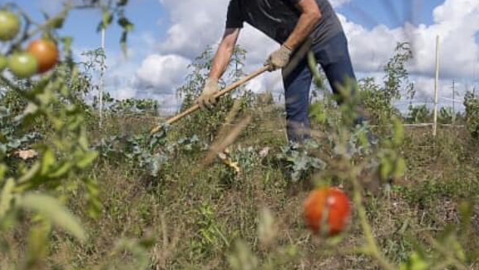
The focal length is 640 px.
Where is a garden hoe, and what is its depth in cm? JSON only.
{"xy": [215, 96], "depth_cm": 418.3}
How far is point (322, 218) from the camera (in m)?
1.604
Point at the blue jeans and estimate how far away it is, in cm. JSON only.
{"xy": [303, 82], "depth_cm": 444.2}
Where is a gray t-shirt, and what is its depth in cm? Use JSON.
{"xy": [280, 5], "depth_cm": 455.4}
